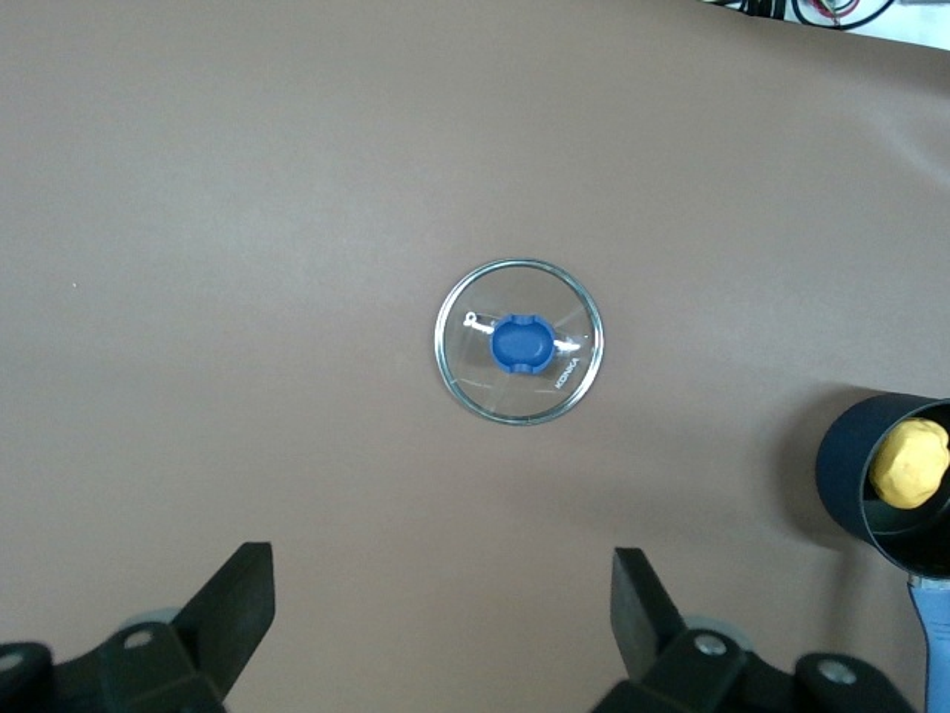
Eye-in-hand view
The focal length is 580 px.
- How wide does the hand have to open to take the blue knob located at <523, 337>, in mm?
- ~61 mm
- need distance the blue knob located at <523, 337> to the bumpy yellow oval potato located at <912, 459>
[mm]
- ~395 mm
